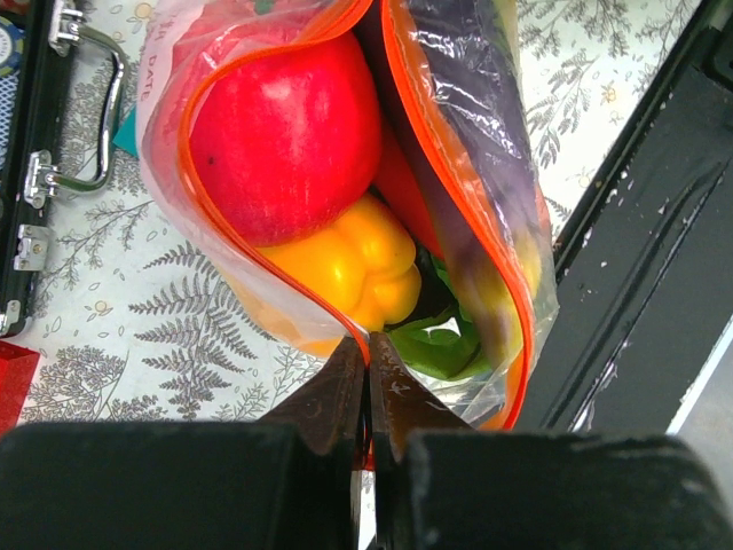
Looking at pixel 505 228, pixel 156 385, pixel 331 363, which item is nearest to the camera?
pixel 331 363

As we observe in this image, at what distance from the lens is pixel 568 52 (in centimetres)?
34.4

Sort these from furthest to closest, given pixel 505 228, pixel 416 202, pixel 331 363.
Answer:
pixel 416 202 > pixel 505 228 > pixel 331 363

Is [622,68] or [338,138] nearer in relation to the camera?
[338,138]

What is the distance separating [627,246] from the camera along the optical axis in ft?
1.124

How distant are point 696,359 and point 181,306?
1.186 feet

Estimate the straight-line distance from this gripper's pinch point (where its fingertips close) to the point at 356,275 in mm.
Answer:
33

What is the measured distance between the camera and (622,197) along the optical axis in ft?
1.125

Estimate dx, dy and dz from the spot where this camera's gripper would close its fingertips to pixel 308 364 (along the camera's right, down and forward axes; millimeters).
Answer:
(-40, 41, 189)

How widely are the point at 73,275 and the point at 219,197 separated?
0.244m

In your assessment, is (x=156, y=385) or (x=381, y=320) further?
(x=156, y=385)

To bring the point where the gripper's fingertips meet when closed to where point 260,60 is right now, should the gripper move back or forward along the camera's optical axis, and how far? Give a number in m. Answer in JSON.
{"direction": "back", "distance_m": 0.018}

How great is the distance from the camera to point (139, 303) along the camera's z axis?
0.335m

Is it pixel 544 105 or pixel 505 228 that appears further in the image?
pixel 544 105

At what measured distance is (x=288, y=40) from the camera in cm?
12.8

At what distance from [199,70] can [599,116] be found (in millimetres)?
307

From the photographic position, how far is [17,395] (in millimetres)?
323

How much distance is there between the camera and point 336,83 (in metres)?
0.139

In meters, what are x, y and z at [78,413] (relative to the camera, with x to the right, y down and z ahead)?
(-0.196, 0.094, 0.334)

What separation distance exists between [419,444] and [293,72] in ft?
0.398

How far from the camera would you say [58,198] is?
335mm

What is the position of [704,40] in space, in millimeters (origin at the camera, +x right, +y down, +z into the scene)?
(241, -167, 344)

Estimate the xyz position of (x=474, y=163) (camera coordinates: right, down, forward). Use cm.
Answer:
(2.9, -3.0, 13.2)

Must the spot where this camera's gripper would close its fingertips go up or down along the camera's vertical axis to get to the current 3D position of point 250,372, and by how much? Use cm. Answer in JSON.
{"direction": "down", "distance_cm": 4.7}

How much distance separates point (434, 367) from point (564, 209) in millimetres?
226

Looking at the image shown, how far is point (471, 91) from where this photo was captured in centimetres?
13.5
